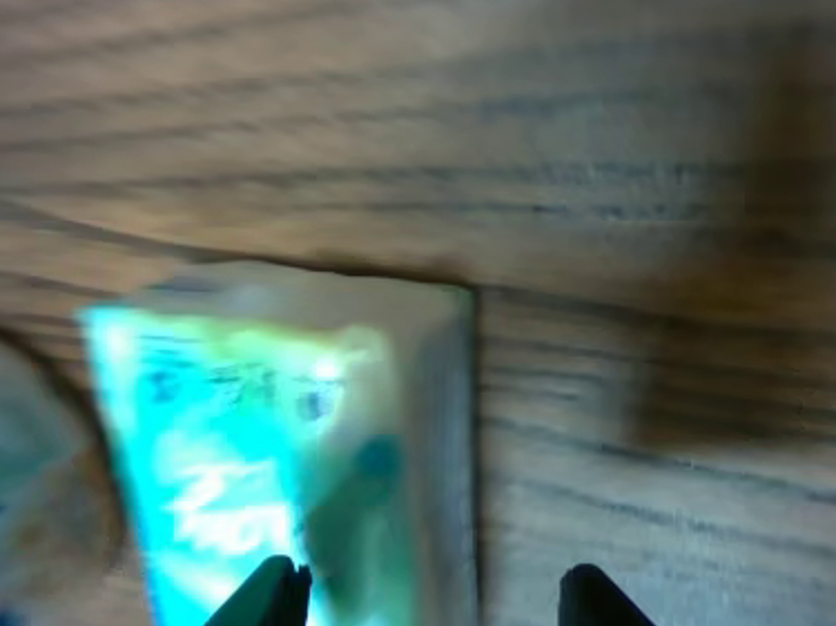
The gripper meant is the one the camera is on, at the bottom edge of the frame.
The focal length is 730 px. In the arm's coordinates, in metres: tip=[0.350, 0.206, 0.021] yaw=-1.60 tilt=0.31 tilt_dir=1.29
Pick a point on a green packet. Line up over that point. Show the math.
Green packet: pixel (284, 373)
Going straight down, the gripper lands at: (502, 489)
Gap right in the image ~ -0.023 m
Gap up in the image ~ 0.028 m
Image right, in the arm's axes = (cos(yaw), sin(yaw)) = (cos(-1.60), sin(-1.60)) = (-0.029, -1.000)
Image up, in the arm's axes = (-sin(yaw), cos(yaw)) = (1.000, -0.029)
Move = gap right * image right + gap up * image up = -0.023 * (-0.029, -1.000) + 0.028 * (1.000, -0.029) = (0.029, 0.022) m
Target = tip + move = (0.350, 0.206) + (0.029, 0.022) = (0.379, 0.228) m
Length of the move = sqrt(0.029**2 + 0.022**2) = 0.036 m
Already lined up (within 0.02 m)? 0.036 >= 0.02, so no
